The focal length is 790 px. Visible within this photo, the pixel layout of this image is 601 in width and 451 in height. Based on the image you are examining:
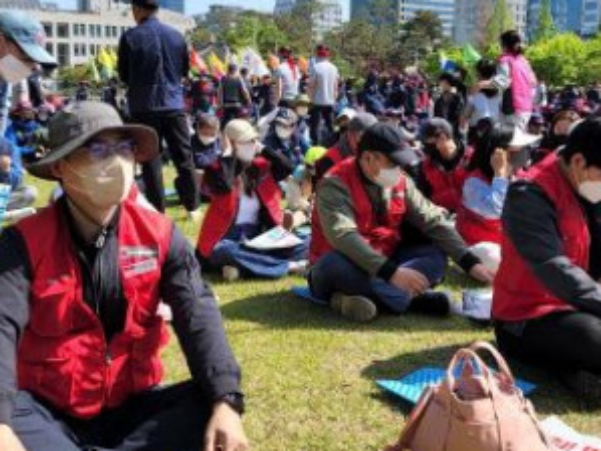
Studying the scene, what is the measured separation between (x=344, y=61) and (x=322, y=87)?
63.3m

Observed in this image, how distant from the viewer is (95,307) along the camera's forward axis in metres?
2.60

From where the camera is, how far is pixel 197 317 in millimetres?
2630

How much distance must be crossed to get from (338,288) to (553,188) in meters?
1.70

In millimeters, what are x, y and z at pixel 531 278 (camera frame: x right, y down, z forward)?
(1091, 249, 3706)

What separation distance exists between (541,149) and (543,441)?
18.5 feet

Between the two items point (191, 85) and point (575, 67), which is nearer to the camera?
point (191, 85)

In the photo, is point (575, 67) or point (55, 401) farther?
point (575, 67)

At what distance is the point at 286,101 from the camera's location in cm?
1331

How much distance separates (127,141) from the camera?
2.58 meters

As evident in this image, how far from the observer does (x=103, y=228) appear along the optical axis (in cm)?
262

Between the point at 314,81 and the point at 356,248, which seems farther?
the point at 314,81

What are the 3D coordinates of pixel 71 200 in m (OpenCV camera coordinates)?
(-0.74, -0.08, 2.59)

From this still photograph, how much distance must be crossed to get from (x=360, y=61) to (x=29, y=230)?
249ft

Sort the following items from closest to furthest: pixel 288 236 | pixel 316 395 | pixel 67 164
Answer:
pixel 67 164 < pixel 316 395 < pixel 288 236

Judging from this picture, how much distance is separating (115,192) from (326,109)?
1036cm

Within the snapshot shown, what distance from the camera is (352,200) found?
491 cm

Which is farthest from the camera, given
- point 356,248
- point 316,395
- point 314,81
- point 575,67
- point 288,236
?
point 575,67

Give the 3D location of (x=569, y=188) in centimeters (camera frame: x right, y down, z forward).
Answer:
(126, -17, 364)

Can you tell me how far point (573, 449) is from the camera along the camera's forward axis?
119 inches

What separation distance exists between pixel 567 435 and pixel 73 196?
2.09 meters

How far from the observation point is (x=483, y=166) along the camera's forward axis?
19.6 ft

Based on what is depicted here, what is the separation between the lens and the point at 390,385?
145 inches
